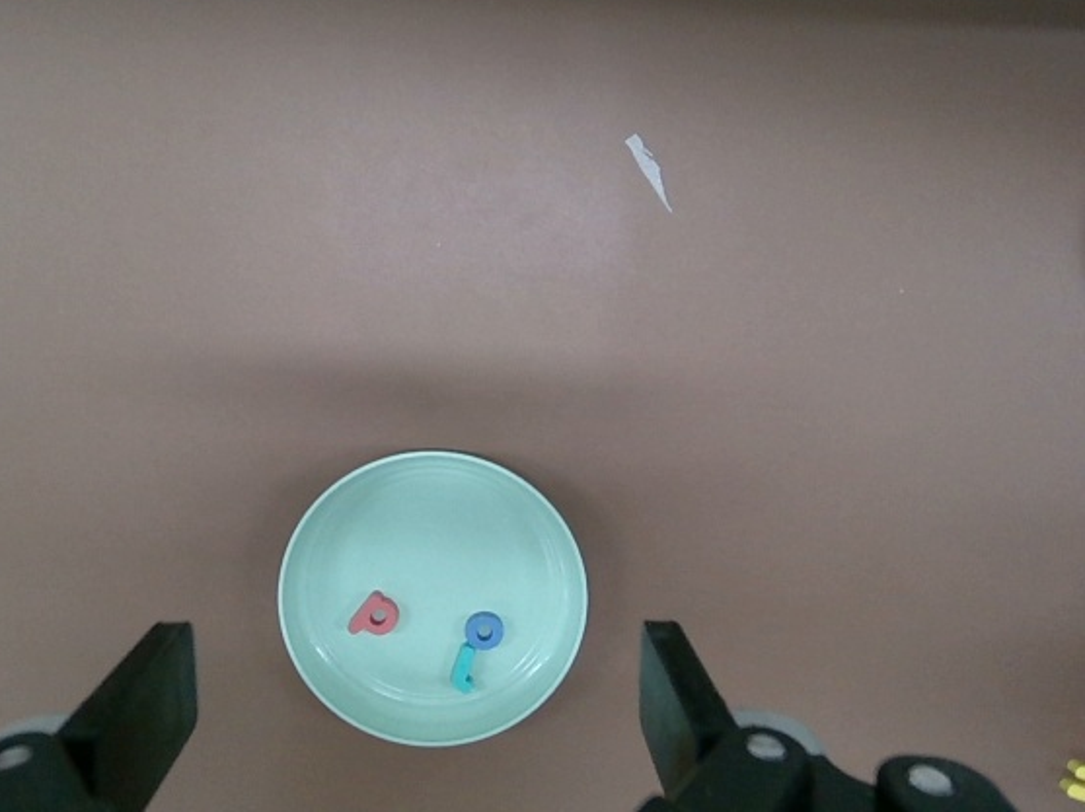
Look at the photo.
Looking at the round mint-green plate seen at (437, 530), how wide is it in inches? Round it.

Around 8 in.

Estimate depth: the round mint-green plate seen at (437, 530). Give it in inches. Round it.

Around 20 in.

